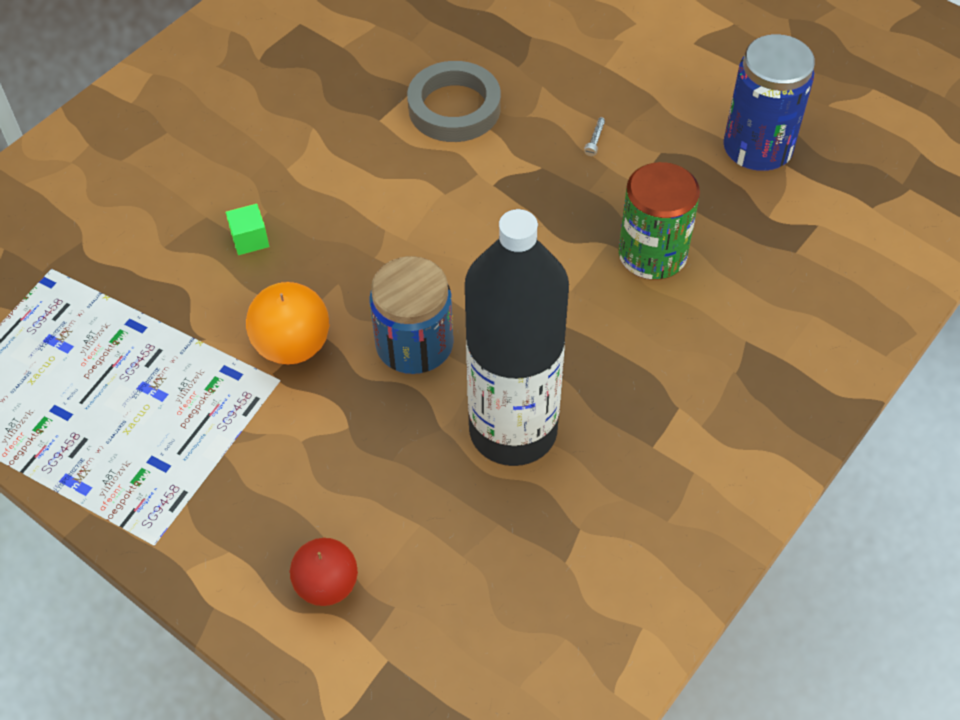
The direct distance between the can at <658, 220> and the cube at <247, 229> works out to 0.43 m.
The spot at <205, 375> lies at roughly 1.32 m from the camera.
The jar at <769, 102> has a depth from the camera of 1.37 m.
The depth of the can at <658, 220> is 1.30 m.
